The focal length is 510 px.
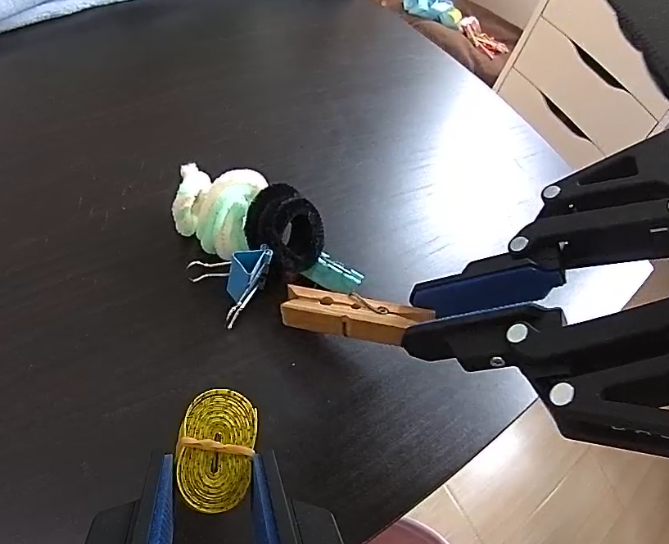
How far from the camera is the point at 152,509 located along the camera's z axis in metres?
0.084

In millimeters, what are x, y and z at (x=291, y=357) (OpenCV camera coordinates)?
(-17, 34, 198)

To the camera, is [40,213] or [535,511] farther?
[535,511]

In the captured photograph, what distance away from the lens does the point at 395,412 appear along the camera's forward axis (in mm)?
199

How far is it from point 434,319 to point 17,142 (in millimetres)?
219

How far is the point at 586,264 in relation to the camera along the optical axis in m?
0.171

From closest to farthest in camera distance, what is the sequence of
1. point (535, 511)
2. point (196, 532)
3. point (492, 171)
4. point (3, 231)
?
point (196, 532)
point (3, 231)
point (492, 171)
point (535, 511)

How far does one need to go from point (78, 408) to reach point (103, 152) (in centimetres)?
13.6

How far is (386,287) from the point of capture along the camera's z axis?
0.235m

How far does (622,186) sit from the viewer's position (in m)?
0.158

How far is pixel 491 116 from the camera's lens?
37.6 cm

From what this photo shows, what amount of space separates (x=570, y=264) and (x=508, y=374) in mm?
78

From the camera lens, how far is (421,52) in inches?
16.09

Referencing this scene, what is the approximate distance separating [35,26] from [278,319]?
0.949 ft

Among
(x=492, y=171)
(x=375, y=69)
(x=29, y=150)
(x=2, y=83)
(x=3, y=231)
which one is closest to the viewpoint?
(x=3, y=231)

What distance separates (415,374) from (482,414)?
37mm

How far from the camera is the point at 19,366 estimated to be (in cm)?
15.7

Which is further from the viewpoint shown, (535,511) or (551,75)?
(551,75)

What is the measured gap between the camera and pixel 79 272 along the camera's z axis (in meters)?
0.189

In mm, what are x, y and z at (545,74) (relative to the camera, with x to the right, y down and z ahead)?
(477, -432, 976)

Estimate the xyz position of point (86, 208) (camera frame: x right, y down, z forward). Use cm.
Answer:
(-11.0, -3.2, 20.8)

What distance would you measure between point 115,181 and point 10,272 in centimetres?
6.9

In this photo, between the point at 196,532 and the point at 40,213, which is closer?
the point at 196,532
